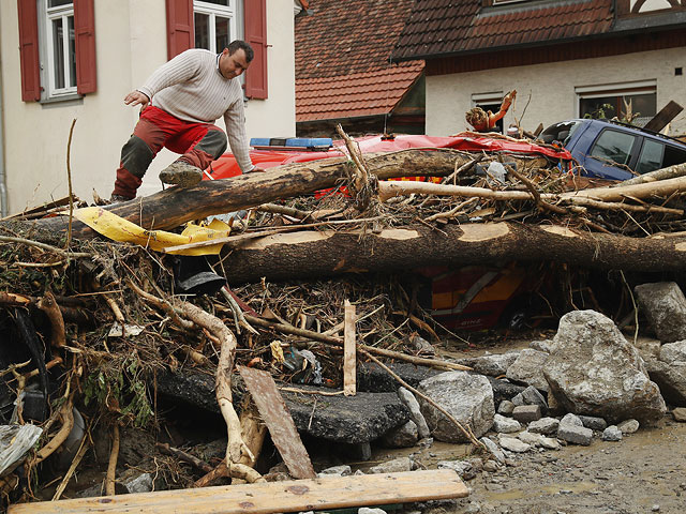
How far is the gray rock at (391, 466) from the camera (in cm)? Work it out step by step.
Endpoints: (370, 468), (413, 463)
True size ≈ 22.6 cm
Apparent size = √((413 - 370)² + (468 - 463)²) = 43 px
Focal length ≈ 810 px
Distance = focal length · true size / apparent size = 810 · 22.6 / 43 = 425.7 cm
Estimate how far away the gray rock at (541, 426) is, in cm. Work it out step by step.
Endpoints: (529, 423), (557, 428)
True size ≈ 17.2 cm
Apparent size = √((557 - 529)² + (428 - 423)²) = 28 px
Distance = focal length · true size / apparent size = 810 · 17.2 / 28 = 497.6 cm
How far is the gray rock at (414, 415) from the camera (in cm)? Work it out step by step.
Endpoints: (401, 386), (428, 437)
True size ≈ 34.3 cm
Apparent size = √((428 - 401)² + (437 - 386)²) = 58 px
Distance = focal length · true size / apparent size = 810 · 34.3 / 58 = 479.0 cm
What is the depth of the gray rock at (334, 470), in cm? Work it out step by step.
Endpoints: (317, 473), (352, 471)
True size ≈ 17.6 cm
Apparent size = √((352 - 317)² + (473 - 471)²) = 35 px
Distance = focal length · true size / apparent size = 810 · 17.6 / 35 = 407.3 cm
